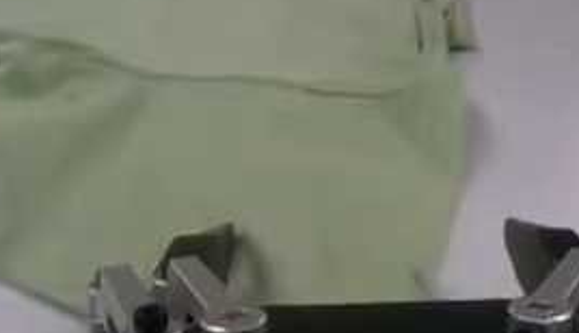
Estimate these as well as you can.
depth of the point at 14,308: 219 mm
camera range to the point at 517,161: 319 mm
the point at 420,59 observed depth: 387 mm
the point at 472,245 depth from viewpoint: 265 mm
lens-to-point at 547,63 distance: 417 mm
depth at the point at 474,57: 407 mm
